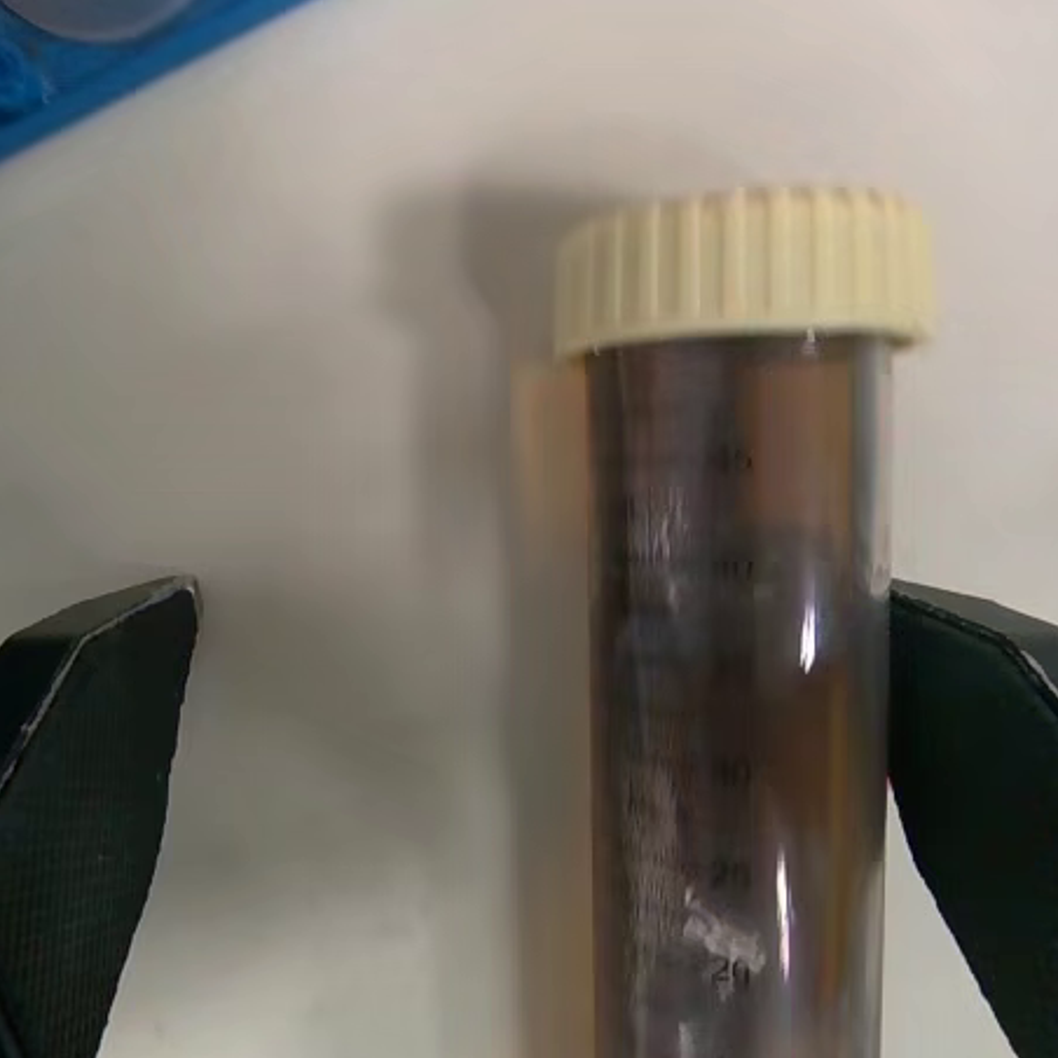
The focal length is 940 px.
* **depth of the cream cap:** 7.6 cm.
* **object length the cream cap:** 3.2 cm.
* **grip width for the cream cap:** 1.2 cm.
